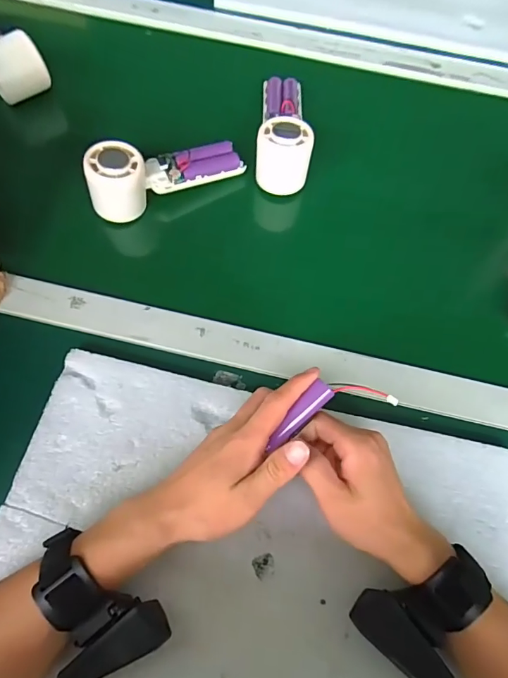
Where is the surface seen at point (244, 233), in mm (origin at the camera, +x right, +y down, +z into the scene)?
(-12, -124, 546)

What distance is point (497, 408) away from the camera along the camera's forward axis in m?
0.403

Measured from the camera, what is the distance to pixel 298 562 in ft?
1.080

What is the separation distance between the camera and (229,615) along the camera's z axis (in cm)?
30.6

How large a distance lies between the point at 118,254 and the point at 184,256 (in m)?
0.076

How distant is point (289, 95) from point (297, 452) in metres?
0.446

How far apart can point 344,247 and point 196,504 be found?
1.568 ft

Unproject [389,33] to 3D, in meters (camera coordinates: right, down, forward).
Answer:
(0.185, -0.412, 0.647)

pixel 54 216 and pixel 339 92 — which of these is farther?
pixel 339 92

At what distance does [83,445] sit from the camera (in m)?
0.356

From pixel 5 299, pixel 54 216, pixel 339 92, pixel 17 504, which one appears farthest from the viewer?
pixel 339 92

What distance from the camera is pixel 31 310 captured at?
0.421 metres

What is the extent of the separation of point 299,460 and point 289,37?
0.563m

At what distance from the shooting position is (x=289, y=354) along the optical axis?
1.365ft

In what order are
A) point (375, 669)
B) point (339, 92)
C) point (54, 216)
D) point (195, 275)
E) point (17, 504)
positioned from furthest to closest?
point (339, 92), point (195, 275), point (54, 216), point (17, 504), point (375, 669)

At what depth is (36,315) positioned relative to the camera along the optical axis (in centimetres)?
41.9

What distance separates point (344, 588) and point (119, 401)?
23.6cm

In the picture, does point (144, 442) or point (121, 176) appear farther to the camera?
point (121, 176)

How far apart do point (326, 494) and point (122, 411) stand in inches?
7.31

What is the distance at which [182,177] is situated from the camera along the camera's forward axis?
47.6cm

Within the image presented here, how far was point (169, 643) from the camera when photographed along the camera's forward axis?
0.292 metres

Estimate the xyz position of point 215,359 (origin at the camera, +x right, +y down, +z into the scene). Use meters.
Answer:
(-0.036, 0.021, 0.407)

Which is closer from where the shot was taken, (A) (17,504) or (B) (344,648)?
(B) (344,648)
